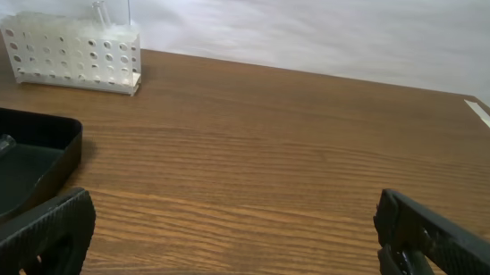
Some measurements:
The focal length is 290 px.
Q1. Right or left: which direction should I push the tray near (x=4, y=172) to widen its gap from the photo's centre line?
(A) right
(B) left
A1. B

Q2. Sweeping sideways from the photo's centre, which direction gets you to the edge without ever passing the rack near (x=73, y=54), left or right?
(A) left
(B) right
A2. B

